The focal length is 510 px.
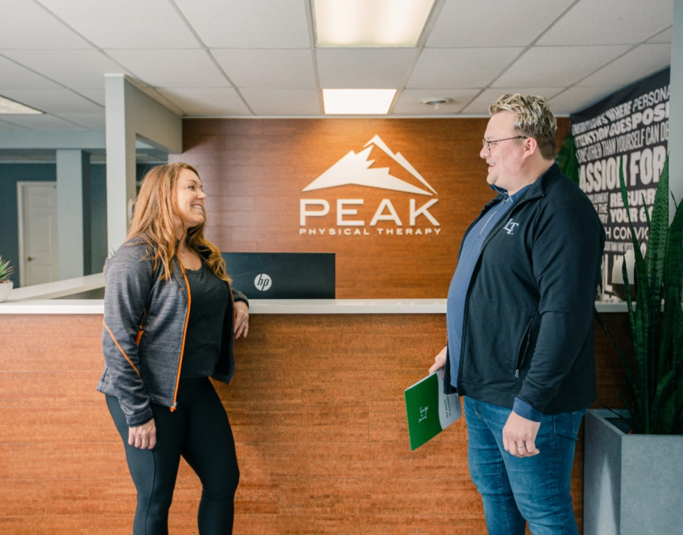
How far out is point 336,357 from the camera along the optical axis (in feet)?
6.79

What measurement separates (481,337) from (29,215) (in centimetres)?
1067

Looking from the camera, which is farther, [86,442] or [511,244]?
[86,442]

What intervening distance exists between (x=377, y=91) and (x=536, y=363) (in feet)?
13.3

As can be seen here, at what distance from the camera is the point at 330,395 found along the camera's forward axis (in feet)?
6.82

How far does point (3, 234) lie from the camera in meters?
9.82

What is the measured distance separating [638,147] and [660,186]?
2783 millimetres

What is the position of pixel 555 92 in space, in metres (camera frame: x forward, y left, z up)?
(4.75, -2.01, 1.64)

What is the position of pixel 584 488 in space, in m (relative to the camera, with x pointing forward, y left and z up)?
(2.04, -0.98, -0.89)

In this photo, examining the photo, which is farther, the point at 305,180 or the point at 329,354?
the point at 305,180

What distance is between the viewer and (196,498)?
2087mm

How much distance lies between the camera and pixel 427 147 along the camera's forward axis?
5.93 metres

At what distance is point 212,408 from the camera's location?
1.71 metres

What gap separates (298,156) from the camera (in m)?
6.01

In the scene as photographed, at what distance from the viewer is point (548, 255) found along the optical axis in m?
1.26

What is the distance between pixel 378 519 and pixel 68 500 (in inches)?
50.2

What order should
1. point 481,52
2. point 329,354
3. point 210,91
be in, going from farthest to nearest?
point 210,91 > point 481,52 > point 329,354

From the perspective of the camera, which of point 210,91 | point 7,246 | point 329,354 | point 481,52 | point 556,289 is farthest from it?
point 7,246

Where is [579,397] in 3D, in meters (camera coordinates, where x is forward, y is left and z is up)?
(1.36, -0.64, -0.35)

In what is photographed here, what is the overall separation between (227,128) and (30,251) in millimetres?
6217

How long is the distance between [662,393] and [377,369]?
3.41 ft

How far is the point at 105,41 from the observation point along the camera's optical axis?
11.5 ft
